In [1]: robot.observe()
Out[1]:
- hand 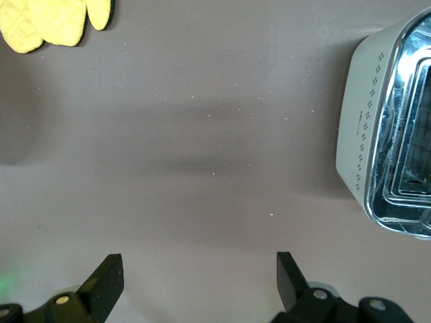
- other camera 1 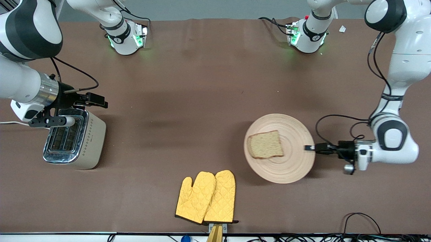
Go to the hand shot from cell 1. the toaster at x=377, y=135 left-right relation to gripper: right
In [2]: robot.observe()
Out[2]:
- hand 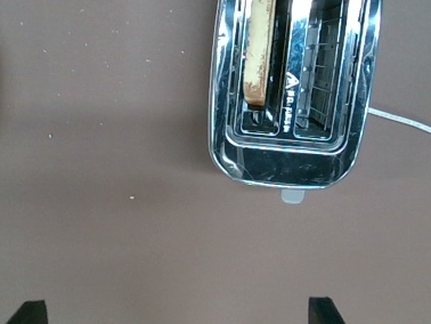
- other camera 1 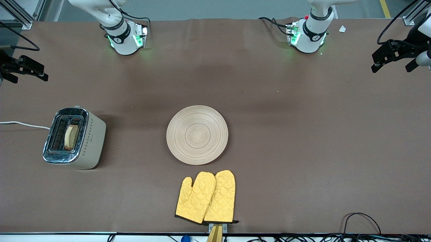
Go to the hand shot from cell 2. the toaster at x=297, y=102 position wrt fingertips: 100 mm right, then 69 mm up, then 274 mm forward
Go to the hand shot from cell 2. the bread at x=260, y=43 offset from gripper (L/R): 63 mm right
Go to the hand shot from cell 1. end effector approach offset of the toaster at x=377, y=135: 129 mm
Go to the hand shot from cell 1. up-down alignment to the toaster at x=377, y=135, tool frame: 76 mm up
